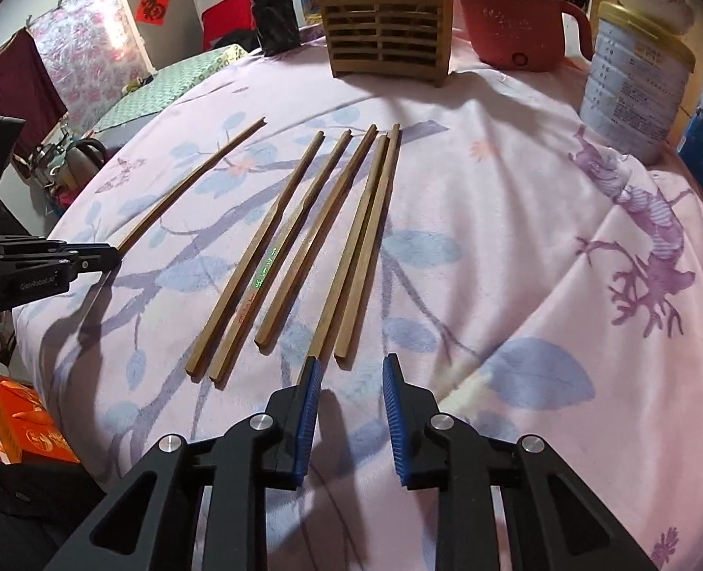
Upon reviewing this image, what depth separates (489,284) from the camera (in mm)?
148

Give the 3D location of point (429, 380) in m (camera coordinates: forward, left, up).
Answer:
(0.126, -0.035, -0.042)

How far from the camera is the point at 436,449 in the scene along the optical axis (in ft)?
0.220

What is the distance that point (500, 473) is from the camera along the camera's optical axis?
58 millimetres

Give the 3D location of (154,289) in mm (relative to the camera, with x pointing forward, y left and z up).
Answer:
(171, 131, -3)

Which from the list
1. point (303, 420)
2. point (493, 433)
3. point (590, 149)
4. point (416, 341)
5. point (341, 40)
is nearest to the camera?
point (303, 420)

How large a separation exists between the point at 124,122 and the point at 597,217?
6.678 ft

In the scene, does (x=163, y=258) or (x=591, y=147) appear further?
(x=591, y=147)

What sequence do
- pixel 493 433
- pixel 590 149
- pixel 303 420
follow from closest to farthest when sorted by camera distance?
pixel 303 420, pixel 493 433, pixel 590 149

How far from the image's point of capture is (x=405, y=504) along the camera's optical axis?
0.096 meters

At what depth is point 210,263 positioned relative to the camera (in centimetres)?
17.7

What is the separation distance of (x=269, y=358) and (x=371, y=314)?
2.13 inches

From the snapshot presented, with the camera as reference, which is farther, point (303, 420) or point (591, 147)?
point (591, 147)

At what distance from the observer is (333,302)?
5.97 inches

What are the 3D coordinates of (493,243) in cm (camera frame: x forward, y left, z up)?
(16.1, -8.2, 2.4)

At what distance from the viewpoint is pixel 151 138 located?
306mm

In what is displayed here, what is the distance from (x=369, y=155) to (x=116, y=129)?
1.883 metres

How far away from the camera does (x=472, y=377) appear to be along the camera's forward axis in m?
0.125

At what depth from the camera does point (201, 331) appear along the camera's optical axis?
151 mm

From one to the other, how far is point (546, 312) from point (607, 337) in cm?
4.4

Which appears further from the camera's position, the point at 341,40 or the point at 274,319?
the point at 341,40

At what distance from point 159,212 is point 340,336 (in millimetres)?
194

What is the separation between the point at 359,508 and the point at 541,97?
1.436 ft
